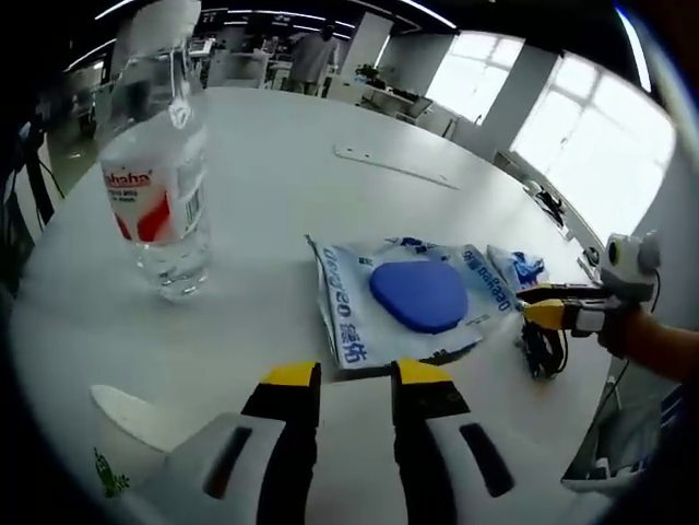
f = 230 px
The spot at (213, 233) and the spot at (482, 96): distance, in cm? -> 390.1
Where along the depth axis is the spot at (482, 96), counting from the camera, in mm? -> 2439
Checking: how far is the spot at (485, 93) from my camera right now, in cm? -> 237.5
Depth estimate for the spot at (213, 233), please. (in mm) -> 177
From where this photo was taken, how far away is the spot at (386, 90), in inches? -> 105.6
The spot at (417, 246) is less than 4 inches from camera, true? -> No.
